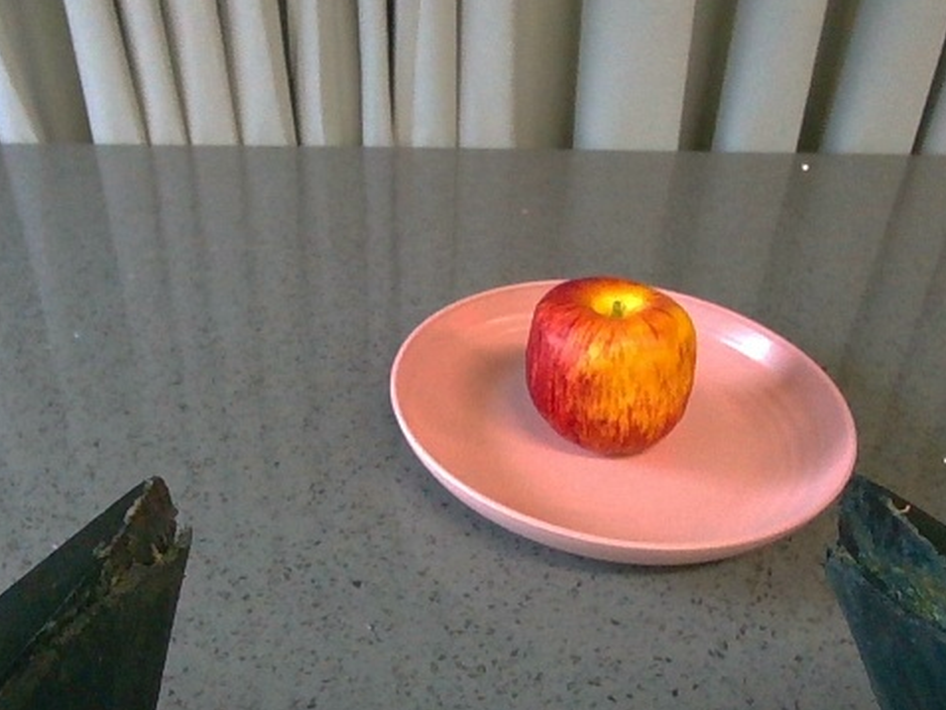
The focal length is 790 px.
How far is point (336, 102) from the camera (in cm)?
72.1
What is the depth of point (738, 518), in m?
0.305
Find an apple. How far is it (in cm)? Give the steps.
Location: (609, 359)
Edges: (610, 278), (610, 455)
Apparent span = 455 − 278 = 177 px
Actual span ≈ 7.4 cm
Distance from the camera = focal length × actual span / apparent span = 790 × 7.4 / 177 = 33.0 cm
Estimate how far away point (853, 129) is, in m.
0.721
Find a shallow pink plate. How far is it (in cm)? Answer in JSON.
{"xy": [754, 461], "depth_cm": 33.4}
